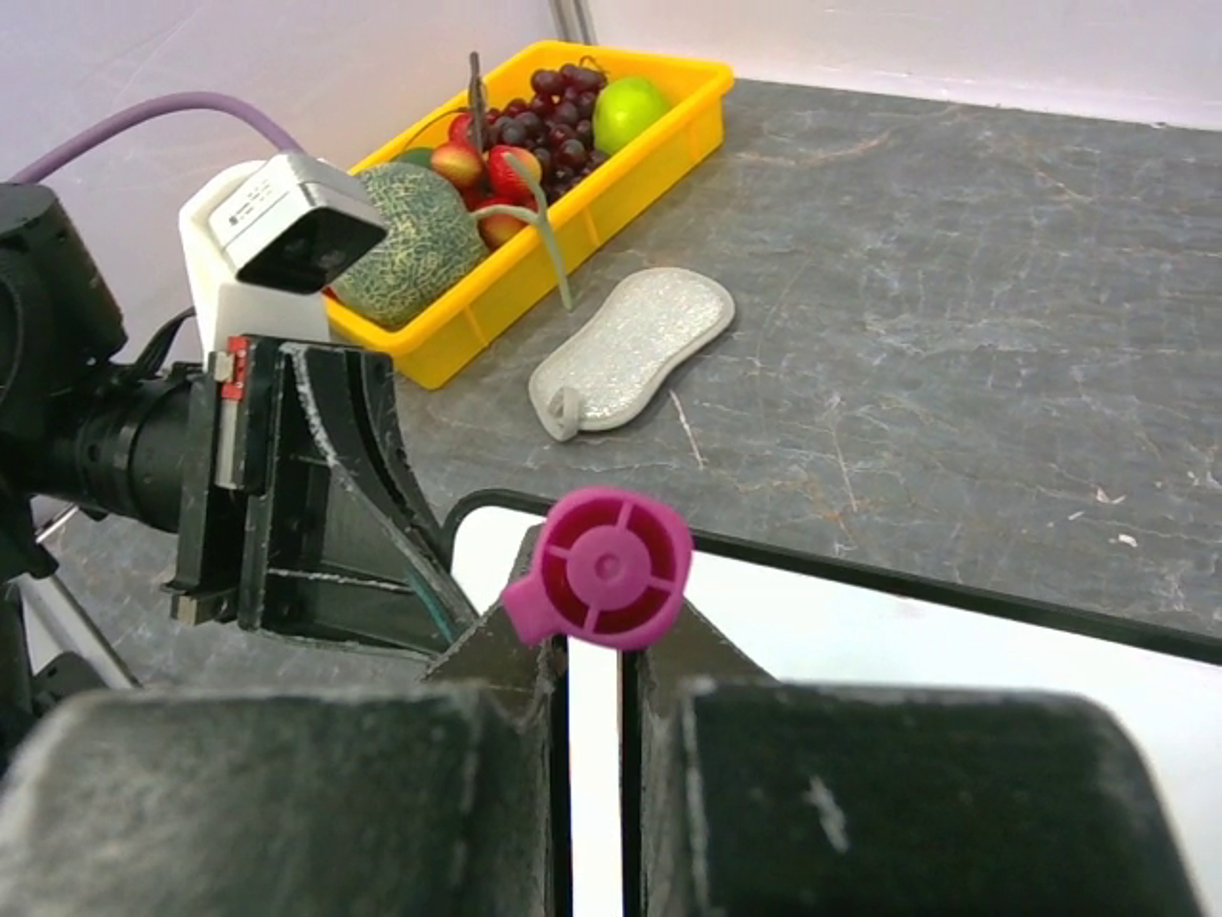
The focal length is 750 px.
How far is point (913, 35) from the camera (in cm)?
61.6
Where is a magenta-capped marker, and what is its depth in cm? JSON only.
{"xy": [604, 583], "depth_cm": 8.2}
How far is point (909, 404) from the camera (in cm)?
42.6
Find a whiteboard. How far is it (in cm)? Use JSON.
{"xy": [833, 631], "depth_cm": 20.6}
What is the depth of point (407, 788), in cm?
3.6
